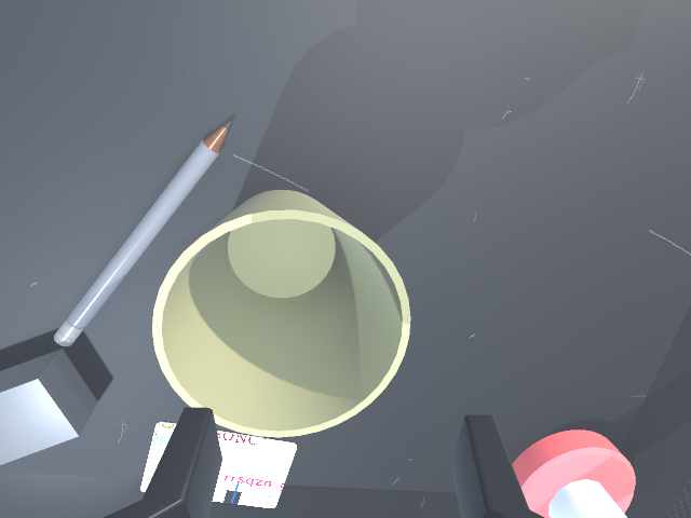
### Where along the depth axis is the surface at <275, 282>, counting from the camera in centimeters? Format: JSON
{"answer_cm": 25.2}

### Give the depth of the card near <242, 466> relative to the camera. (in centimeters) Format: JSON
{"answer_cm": 29.5}

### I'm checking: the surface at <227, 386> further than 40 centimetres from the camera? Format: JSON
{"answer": false}

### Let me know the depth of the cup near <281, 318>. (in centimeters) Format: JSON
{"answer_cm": 23.9}

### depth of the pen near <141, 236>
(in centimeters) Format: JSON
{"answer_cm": 22.8}

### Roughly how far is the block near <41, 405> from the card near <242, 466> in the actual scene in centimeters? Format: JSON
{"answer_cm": 12.1}

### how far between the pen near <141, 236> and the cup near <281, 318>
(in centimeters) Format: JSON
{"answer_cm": 7.9}

